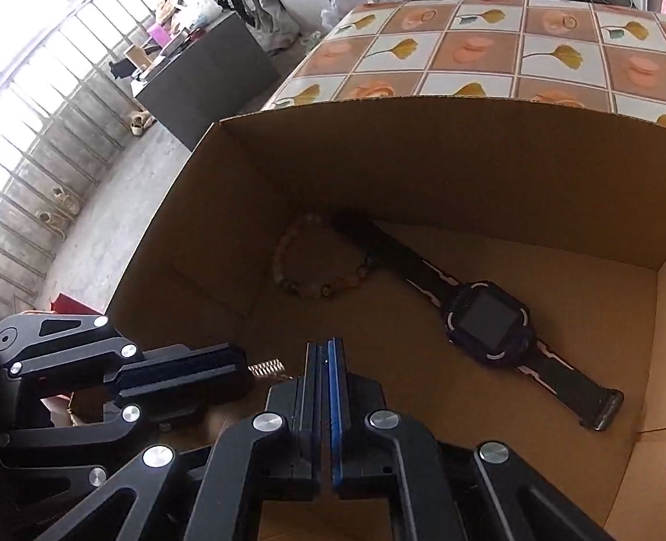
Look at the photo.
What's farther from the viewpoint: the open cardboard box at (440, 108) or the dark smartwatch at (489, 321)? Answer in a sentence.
The dark smartwatch lies farther out.

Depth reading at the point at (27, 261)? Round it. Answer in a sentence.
I'd estimate 168 cm.

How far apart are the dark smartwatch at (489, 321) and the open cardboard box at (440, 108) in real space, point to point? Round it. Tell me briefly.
Roughly 12 cm in a straight line.

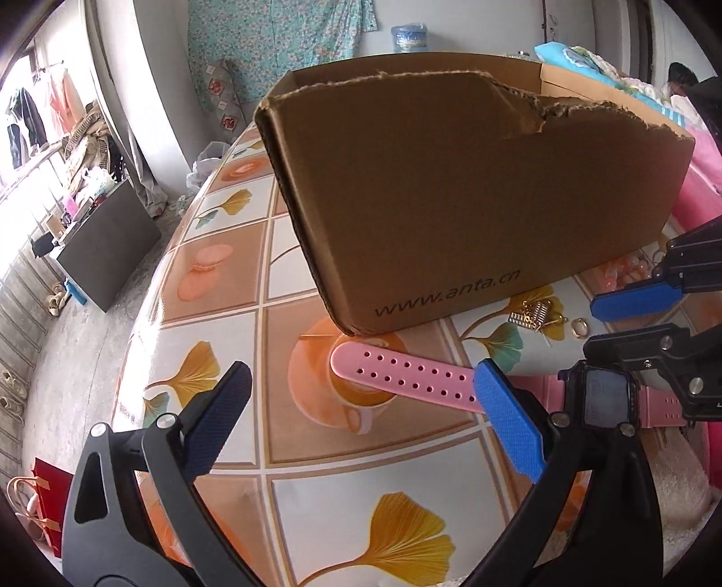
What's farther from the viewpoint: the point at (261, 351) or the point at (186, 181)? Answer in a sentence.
The point at (186, 181) lies farther out.

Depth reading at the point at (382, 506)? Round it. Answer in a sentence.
I'd estimate 8 cm.

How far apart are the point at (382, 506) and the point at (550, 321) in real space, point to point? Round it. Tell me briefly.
Roughly 12 cm in a straight line.

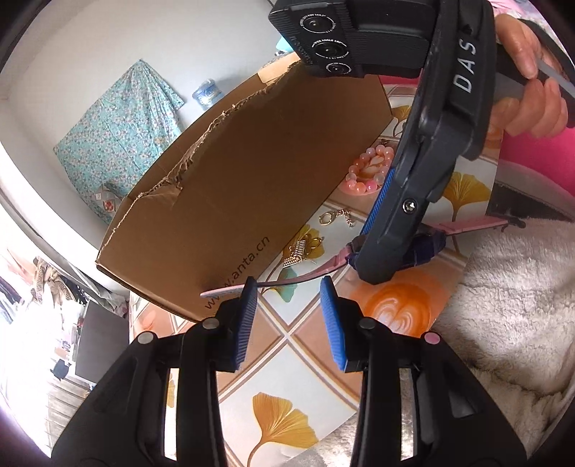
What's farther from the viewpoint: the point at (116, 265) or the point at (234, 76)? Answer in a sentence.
The point at (234, 76) lies farther out.

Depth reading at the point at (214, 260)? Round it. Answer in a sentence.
I'd estimate 16 cm.

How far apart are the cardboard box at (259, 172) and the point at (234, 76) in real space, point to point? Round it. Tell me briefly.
Roughly 240 cm in a straight line.

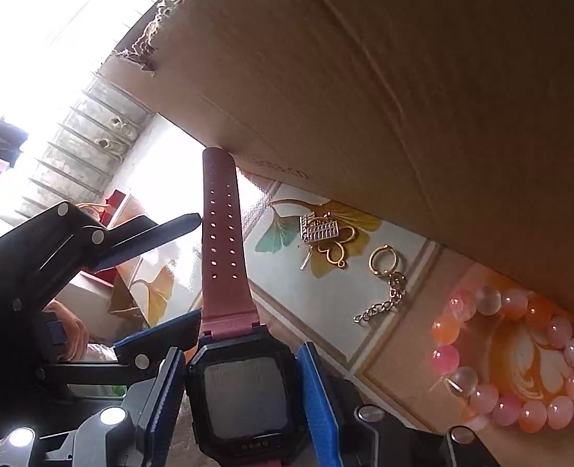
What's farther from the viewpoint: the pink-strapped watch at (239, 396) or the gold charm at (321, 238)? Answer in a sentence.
The gold charm lies farther out.

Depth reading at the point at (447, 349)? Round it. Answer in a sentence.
I'd estimate 9 cm.

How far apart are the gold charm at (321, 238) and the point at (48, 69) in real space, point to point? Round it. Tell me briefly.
Roughly 251 cm in a straight line.

